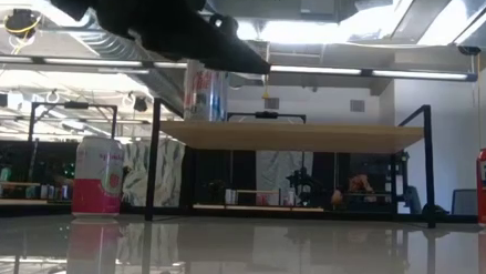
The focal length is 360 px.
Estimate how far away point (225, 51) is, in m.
0.299
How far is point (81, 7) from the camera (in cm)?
37.4
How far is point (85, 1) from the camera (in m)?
0.355
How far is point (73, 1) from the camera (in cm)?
36.3
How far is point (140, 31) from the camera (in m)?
0.343
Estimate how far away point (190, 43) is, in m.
0.297
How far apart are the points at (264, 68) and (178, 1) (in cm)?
10.1
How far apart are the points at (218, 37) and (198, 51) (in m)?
0.020
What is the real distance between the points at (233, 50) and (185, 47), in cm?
3.9
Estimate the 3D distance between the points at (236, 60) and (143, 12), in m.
0.078
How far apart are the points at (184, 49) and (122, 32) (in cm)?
4.7
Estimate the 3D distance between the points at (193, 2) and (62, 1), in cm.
15.6
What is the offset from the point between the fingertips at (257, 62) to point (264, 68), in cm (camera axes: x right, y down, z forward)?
0.3, -0.3, 3.0
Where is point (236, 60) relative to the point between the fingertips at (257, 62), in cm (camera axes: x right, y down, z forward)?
-1.4, 0.7, -3.2
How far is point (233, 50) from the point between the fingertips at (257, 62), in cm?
3.7
